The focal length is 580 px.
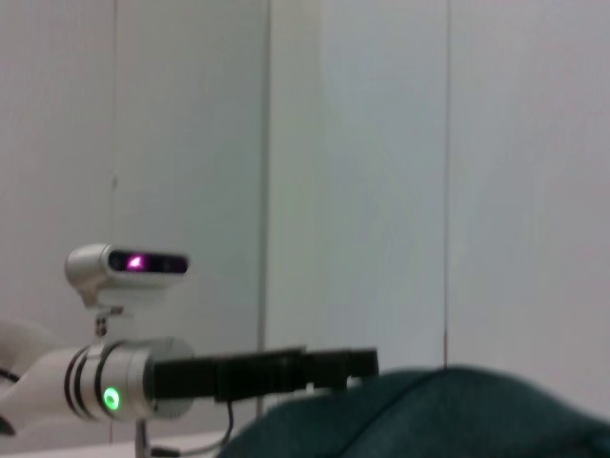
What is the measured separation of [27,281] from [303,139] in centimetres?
70.5

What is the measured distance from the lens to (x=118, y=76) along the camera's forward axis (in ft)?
4.222

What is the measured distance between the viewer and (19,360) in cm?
43.5

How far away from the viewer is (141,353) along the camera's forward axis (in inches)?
14.25

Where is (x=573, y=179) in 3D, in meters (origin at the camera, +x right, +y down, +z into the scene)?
(0.251, -0.049, 0.559)

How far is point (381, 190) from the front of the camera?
0.882 m

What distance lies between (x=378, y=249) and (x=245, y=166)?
59.5 cm

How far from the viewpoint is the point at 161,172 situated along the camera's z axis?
4.412ft

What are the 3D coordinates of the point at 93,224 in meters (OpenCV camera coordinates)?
(-0.496, -0.014, 1.324)

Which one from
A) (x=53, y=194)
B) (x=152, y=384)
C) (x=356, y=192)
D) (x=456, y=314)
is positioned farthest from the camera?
(x=53, y=194)

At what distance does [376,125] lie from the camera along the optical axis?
0.890 metres

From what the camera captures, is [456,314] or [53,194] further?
[53,194]

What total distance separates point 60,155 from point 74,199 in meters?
0.102

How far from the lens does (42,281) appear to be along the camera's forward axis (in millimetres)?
1317

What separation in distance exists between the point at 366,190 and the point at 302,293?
0.349 meters

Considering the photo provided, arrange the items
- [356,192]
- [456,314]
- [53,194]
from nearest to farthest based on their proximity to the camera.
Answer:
[456,314] < [356,192] < [53,194]

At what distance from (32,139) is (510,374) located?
3.561 feet

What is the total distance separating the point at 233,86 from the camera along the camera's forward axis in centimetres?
136.1

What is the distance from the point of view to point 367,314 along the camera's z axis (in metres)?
0.936

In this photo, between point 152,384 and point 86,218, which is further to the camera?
point 86,218

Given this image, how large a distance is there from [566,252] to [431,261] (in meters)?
0.223

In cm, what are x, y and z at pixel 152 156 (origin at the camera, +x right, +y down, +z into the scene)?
(-36.7, -17.3, 133.4)

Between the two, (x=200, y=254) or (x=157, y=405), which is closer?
(x=157, y=405)
